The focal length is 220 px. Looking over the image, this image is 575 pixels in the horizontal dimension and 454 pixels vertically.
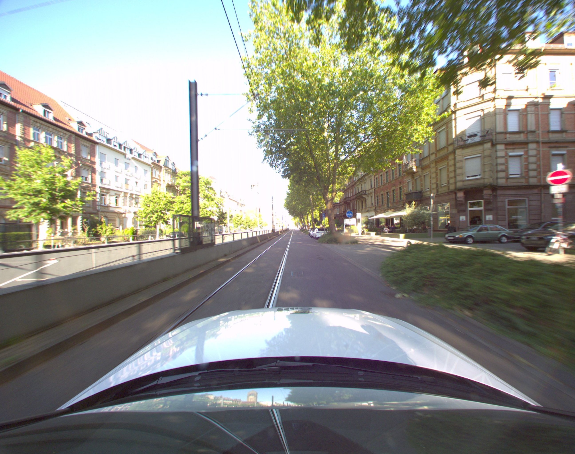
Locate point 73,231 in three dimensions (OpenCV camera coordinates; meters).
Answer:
(-28.07, 0.67, 27.64)

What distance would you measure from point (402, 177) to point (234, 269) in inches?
1234

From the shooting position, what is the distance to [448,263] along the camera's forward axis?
15.5ft

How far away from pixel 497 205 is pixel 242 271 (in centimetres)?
2336

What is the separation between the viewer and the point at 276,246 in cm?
1745

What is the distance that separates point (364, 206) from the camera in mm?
48443

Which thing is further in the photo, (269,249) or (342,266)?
(269,249)

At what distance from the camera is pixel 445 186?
892 inches

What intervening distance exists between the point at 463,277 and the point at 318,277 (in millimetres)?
3501

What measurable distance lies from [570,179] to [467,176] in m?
12.6

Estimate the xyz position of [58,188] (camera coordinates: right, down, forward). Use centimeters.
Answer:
(-1949, -304, 1802)

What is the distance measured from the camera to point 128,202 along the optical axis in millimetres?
39824

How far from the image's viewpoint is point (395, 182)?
112ft

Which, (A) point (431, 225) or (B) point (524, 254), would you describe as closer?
(B) point (524, 254)

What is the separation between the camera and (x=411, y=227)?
2138 centimetres

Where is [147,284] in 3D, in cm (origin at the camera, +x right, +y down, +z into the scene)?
(-342, 138, 511)

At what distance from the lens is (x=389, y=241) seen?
17.5 m

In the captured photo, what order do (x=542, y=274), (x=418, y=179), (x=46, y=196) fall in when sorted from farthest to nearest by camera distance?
(x=418, y=179) > (x=46, y=196) > (x=542, y=274)

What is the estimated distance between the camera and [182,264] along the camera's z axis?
677 centimetres

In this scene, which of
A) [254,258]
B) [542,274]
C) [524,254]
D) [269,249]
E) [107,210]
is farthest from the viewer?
[107,210]

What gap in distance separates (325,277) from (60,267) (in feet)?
42.6

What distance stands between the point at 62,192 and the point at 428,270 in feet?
89.8

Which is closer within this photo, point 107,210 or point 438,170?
point 438,170
